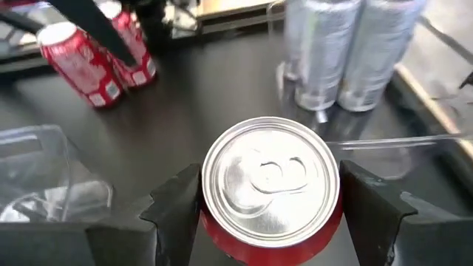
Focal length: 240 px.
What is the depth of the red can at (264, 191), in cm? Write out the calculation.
Real span ≈ 5.1 cm
Edge pixels: (202, 191), (338, 191)
Span in pixels = 338 − 202 = 136 px
Depth = focal length × real span ÷ span in pixels = 240 × 5.1 ÷ 136 = 9.0 cm
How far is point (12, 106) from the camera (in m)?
0.439
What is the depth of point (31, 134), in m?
0.248
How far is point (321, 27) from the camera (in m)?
0.244
